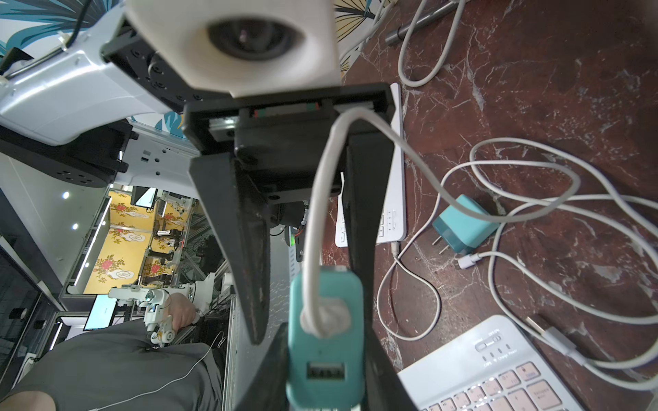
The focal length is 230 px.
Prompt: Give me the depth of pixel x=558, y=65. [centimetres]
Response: 21.5

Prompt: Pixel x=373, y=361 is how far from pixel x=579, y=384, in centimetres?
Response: 21.2

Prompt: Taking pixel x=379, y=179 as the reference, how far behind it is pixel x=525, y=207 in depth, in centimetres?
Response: 11.3

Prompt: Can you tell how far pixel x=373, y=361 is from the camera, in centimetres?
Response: 7.2

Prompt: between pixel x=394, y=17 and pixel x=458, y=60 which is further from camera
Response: pixel x=394, y=17

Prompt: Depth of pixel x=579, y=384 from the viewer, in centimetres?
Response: 16.9

